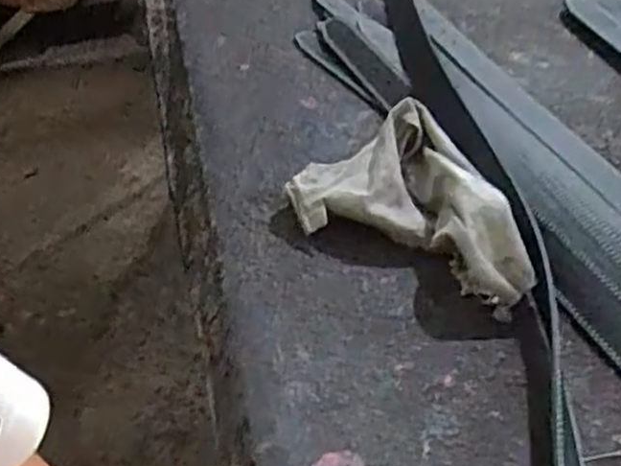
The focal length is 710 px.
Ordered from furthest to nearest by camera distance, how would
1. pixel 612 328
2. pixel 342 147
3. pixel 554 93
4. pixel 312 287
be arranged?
1. pixel 554 93
2. pixel 342 147
3. pixel 312 287
4. pixel 612 328

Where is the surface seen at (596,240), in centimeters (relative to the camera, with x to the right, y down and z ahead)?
(19.5, 0.5, 47.6)

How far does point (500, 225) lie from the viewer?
45.0cm

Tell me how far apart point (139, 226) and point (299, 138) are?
1.487 metres

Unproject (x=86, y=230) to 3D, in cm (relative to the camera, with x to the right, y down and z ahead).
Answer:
(-67.1, -0.7, 216.1)

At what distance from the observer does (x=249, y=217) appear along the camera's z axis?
542 mm

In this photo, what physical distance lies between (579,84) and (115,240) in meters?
1.641

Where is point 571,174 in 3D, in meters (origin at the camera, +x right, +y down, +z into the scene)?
(0.202, -0.045, 0.540)

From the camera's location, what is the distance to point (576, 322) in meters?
0.441

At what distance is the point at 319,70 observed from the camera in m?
0.734

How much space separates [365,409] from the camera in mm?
403

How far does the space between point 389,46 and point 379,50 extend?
11 mm

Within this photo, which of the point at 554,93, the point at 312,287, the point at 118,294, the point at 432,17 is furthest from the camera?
the point at 118,294

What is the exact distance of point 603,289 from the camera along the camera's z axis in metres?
0.451

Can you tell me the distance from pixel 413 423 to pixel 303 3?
27.08 inches

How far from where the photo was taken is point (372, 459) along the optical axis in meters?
0.377

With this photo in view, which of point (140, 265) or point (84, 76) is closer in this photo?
point (140, 265)

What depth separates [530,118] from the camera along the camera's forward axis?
606 mm

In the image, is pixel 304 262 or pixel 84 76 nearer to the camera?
pixel 304 262

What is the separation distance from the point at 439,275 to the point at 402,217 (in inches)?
1.96

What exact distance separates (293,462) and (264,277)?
0.146 meters

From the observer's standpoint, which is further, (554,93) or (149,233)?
(149,233)

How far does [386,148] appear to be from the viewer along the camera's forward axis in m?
0.521
